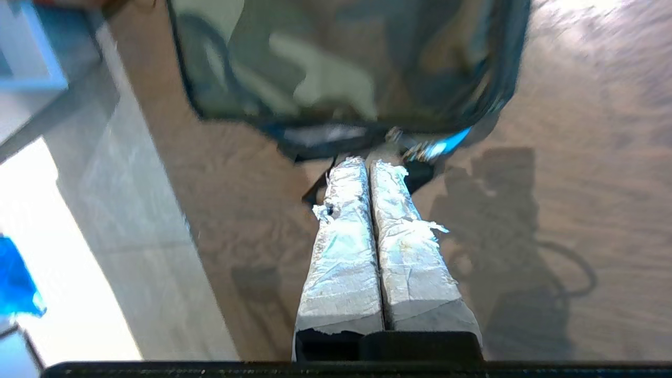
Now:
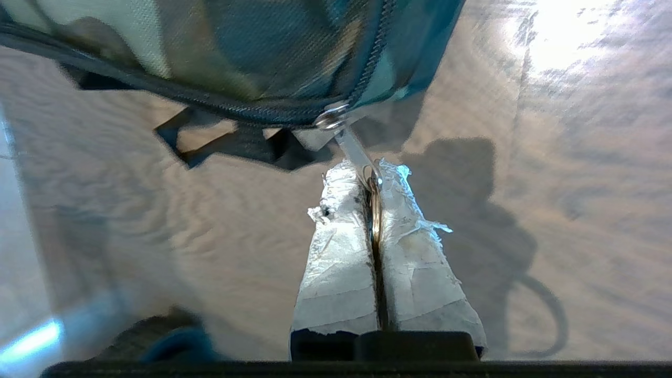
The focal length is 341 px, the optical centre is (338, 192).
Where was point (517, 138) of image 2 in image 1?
[609, 105]
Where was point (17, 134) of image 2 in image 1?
[193, 222]
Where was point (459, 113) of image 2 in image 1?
[555, 101]
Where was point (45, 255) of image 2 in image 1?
[225, 312]
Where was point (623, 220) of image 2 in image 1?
out of view
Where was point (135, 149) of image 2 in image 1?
[294, 205]
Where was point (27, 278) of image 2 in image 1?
[211, 336]
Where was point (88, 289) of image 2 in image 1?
[266, 329]
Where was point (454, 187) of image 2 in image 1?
[568, 154]
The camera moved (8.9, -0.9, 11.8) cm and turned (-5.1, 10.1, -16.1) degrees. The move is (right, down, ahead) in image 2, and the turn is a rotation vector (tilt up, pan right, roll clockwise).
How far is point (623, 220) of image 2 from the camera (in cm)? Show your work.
Same point in image 1: out of view, so can't triangulate
Estimated depth ≈ 22.4 cm
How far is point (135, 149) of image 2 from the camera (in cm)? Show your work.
Same point in image 1: (294, 205)
Lens distortion: small
With the camera's turn undone = (294, 205) rotated by (5.1, -10.1, 16.1) degrees = (234, 153)
Disparity in x = 234 - 135 = 99 px
Pixels from centre = 234 - 338 = -104 px
Depth = (focal length × move right - pixels from centre × move ahead) / disparity = (341 × 8.9 - (-104) × 11.8) / 99 = (3034.9 - (-1227.2)) / 99 = 4262.1 / 99 = 43.1 cm
